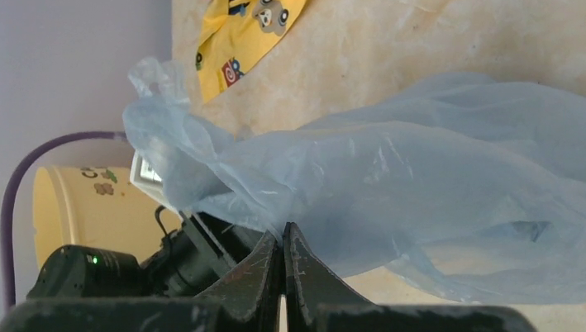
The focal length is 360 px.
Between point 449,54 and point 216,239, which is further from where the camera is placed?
point 449,54

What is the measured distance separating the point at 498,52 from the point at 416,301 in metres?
0.261

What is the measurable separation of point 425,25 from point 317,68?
0.483 ft

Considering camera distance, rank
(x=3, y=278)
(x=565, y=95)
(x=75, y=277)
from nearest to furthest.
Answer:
(x=75, y=277) → (x=565, y=95) → (x=3, y=278)

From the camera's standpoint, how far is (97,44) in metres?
0.713

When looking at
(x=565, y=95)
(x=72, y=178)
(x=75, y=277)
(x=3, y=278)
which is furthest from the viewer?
(x=3, y=278)

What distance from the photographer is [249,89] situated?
57.9 cm

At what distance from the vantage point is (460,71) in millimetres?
345

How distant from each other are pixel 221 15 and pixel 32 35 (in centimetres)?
34.8

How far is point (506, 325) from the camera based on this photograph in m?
0.031

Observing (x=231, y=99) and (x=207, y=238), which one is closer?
(x=207, y=238)

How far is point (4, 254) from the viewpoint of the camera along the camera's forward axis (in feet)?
2.063

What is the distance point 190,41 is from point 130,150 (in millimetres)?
266

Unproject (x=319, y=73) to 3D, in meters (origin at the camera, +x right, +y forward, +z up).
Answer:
(0.035, 0.472, 0.121)

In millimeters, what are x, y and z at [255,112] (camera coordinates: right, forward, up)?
(-59, 567, 83)

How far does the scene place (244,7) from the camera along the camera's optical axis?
573mm

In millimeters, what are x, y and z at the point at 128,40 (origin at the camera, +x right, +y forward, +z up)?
(-344, 754, 262)

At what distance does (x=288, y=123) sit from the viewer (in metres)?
0.515

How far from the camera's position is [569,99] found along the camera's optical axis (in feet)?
0.873

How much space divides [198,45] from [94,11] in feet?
0.769

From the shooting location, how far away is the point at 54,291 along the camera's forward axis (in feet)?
0.813

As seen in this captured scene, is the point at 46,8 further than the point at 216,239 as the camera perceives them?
Yes

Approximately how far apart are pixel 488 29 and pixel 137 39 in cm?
68.6
